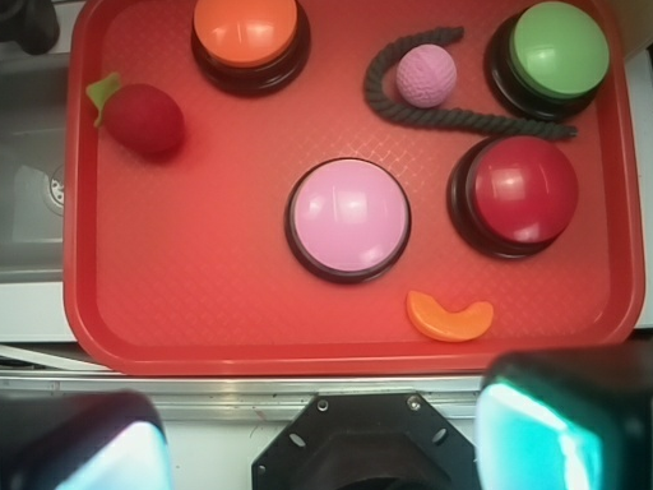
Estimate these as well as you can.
Q: What is the direct line distance between the spot at (467,364) and the orange slice at (450,319) (m)? Return JSON.
A: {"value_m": 0.032}
Q: Locate the pink button and estimate the distance from the camera (m). Return JSON.
A: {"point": [351, 217], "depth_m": 0.269}
Q: The pink ball closer than 0.1 m to the lens? Return JSON.
A: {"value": false}
Q: How far is the spot at (334,101) from me, looking through this camera (m)? Return JSON.
A: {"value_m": 0.311}
Q: What distance separates the spot at (258,134) from the camera (m)? Return JSON.
A: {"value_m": 0.307}
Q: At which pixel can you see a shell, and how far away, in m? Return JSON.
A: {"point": null, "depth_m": null}
Q: The red strawberry is less than 0.2 m from camera, true? Return JSON.
A: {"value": false}
